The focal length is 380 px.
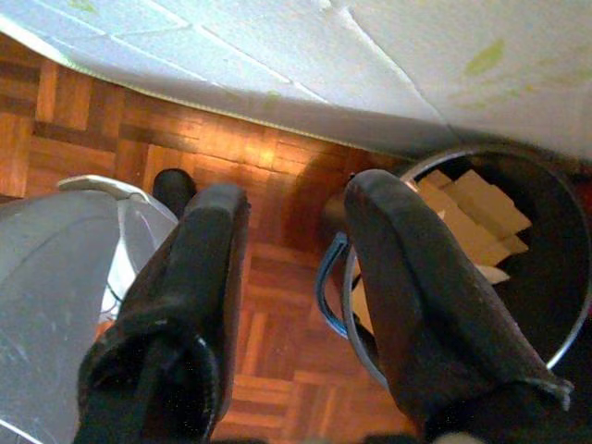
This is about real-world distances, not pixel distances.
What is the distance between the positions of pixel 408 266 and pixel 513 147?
0.436m

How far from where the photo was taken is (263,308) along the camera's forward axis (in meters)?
0.687

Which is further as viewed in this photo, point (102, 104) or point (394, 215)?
point (102, 104)

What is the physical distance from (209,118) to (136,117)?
11.7cm

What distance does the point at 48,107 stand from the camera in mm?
581

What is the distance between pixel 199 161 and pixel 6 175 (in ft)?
0.993

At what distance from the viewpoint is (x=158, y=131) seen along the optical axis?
0.610 metres

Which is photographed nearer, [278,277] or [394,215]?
[394,215]

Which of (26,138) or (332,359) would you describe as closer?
(26,138)

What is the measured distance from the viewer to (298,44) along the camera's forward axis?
10.27 inches

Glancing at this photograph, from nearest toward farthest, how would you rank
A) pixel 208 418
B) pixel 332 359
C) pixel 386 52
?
pixel 208 418 < pixel 386 52 < pixel 332 359

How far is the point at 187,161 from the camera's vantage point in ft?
2.050

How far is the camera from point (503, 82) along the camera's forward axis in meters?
0.256

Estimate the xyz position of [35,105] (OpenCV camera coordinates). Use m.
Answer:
(-0.408, -0.180, 0.580)

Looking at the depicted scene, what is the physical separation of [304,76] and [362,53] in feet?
0.254

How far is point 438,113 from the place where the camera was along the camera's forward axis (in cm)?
35.3

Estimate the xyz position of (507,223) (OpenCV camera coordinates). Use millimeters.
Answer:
(287, 4, 503)

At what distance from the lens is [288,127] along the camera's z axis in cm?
61.9

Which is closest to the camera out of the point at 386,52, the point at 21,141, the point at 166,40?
the point at 386,52

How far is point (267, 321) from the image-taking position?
692 mm

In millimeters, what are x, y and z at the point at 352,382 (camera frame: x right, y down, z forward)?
(113, 322, 741)

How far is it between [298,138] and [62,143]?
0.382 metres

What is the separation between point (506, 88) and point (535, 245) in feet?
0.986
